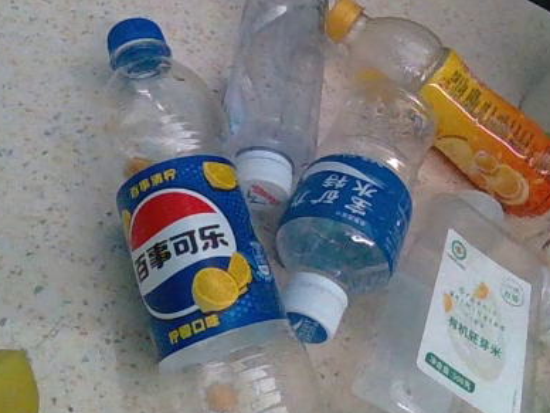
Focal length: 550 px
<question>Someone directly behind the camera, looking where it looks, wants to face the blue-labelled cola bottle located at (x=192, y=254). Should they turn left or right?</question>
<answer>left</answer>
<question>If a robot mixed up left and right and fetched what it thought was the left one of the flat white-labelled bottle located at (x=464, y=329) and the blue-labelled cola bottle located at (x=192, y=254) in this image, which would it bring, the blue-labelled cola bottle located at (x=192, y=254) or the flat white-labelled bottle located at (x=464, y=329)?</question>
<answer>the flat white-labelled bottle</answer>
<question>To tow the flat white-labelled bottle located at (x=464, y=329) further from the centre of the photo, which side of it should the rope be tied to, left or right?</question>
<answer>right</answer>
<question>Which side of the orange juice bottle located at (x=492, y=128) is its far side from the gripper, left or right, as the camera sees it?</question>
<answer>right</answer>
